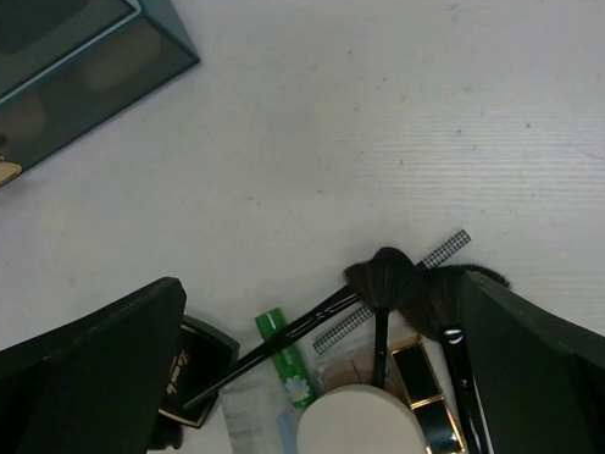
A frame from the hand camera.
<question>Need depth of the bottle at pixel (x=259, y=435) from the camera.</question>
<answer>338mm</answer>
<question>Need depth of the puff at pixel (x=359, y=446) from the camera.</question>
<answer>313mm</answer>
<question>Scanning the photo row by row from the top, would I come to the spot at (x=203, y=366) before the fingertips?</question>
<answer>no</answer>
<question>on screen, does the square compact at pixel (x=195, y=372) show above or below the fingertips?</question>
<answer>below</answer>
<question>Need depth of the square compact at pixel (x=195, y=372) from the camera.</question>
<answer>329mm</answer>
